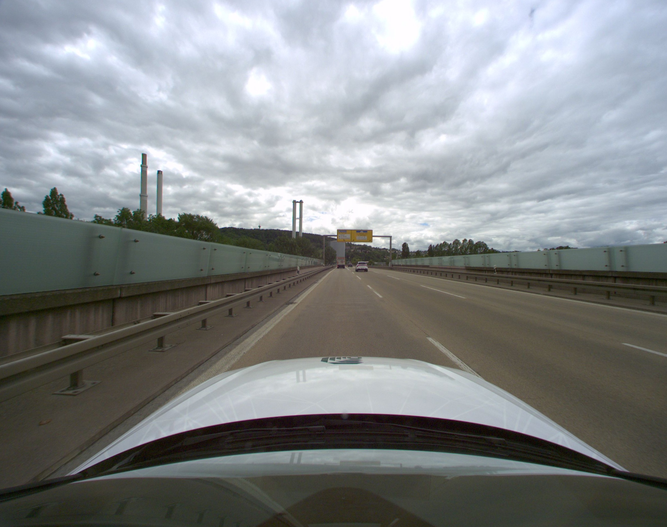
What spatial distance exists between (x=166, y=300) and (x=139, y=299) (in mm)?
828

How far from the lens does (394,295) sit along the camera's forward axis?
11483 mm

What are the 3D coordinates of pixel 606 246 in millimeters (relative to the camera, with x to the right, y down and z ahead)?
(11296, -656, 10507)

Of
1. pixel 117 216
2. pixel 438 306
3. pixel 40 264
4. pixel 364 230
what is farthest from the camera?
pixel 364 230

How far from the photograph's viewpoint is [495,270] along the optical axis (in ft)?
58.9

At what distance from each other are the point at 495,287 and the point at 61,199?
60.1m

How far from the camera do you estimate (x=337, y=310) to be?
8.12m

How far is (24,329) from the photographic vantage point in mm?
3136

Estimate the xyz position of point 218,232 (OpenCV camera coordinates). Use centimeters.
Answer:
(-2873, -692, 5988)

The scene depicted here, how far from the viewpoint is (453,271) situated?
2194cm

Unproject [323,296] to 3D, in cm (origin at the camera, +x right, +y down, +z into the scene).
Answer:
(-71, 157, 1164)

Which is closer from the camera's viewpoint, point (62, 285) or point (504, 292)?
point (62, 285)

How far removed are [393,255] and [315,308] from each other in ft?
189

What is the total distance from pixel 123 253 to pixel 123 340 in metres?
2.29

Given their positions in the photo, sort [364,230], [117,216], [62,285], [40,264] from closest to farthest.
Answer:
[40,264] < [62,285] < [117,216] < [364,230]

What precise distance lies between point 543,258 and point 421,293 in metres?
7.43

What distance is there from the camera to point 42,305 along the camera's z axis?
128 inches

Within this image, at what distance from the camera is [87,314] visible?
12.8 ft

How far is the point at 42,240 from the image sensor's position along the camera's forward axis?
3314 mm

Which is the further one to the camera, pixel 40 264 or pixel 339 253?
pixel 339 253

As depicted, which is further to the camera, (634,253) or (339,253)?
(339,253)

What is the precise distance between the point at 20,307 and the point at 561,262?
18095mm

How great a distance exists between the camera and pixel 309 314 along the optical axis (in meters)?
7.56
